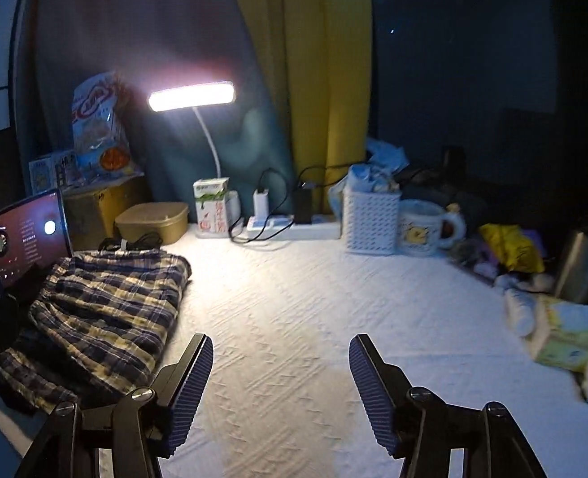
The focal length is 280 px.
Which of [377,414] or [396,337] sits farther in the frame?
[396,337]

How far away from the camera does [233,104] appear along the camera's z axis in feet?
1.464

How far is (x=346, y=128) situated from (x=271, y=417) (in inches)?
18.28

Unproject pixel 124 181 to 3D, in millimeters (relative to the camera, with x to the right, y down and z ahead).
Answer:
(-381, -141, 534)

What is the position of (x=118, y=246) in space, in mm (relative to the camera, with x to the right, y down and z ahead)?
(-362, 6, 492)

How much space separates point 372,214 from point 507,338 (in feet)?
0.972

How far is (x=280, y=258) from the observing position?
0.485 metres

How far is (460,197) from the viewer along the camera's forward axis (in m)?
0.524

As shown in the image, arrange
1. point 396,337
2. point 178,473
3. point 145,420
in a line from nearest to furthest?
point 145,420 < point 178,473 < point 396,337

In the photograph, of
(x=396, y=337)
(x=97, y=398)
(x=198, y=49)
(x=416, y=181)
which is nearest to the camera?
(x=97, y=398)

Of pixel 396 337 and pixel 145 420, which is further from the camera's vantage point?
pixel 396 337

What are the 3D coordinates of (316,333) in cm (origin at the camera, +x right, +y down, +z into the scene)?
(2.8, 11.4, 32.1)

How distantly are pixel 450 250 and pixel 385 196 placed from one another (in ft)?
0.518

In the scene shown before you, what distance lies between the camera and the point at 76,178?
516 mm

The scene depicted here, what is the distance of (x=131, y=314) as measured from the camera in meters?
0.292

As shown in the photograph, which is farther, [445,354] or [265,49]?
[265,49]

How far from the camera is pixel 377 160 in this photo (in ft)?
1.741

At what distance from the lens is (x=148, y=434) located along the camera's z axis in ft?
0.178

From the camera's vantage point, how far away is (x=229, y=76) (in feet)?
1.377

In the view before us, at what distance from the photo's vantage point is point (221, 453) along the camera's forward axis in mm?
181

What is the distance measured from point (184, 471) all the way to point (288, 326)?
0.213 meters

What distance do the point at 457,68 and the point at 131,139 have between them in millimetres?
772

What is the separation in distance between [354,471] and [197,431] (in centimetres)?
14.6
